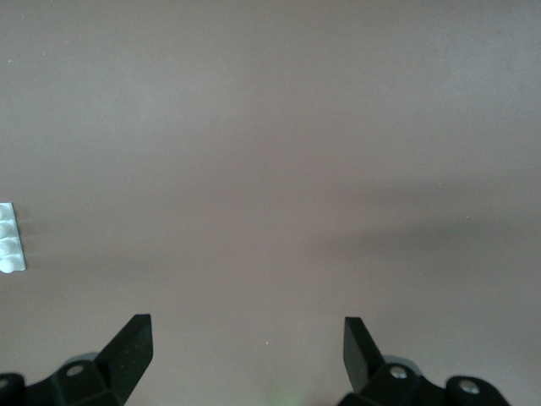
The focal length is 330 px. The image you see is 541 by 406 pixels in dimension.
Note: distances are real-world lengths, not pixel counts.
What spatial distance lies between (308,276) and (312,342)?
137 mm

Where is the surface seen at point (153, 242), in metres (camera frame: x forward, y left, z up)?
(0.582, 0.213, -0.068)

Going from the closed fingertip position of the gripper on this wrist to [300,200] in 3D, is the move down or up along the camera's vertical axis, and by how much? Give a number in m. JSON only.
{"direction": "up", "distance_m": 0.066}

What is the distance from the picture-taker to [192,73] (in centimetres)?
51.7

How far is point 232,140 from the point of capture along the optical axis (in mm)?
539

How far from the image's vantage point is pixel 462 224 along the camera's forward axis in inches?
21.98

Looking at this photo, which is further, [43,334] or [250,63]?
[43,334]

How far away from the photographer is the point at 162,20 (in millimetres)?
502

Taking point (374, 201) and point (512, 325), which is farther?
point (512, 325)

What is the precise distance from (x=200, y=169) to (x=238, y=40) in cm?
21.3

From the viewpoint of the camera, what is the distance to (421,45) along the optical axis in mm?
499

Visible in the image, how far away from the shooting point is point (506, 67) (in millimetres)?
503

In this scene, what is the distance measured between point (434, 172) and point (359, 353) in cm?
49.4

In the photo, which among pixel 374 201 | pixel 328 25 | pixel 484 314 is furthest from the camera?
pixel 484 314

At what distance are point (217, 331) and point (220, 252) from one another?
0.161m

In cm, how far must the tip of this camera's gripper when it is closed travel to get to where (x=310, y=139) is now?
41.2

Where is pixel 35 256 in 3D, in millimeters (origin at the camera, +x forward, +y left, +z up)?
(595, 437, -96)

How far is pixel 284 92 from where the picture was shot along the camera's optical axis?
0.520 meters

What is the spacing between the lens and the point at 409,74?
1.670 ft

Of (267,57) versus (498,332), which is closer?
(267,57)

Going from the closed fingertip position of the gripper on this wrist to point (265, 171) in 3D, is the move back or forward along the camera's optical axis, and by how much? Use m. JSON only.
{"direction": "forward", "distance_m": 0.384}

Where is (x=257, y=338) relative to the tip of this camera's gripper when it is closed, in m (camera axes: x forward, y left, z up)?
(0.455, 0.018, -0.195)

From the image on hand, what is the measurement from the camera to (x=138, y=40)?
0.509 m

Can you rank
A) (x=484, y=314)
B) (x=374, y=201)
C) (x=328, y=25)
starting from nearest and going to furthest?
(x=328, y=25), (x=374, y=201), (x=484, y=314)

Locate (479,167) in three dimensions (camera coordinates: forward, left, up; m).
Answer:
(0.537, -0.343, 0.062)

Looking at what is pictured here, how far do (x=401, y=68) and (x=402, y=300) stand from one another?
39.7cm

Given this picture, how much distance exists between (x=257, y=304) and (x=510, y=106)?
1.761 ft
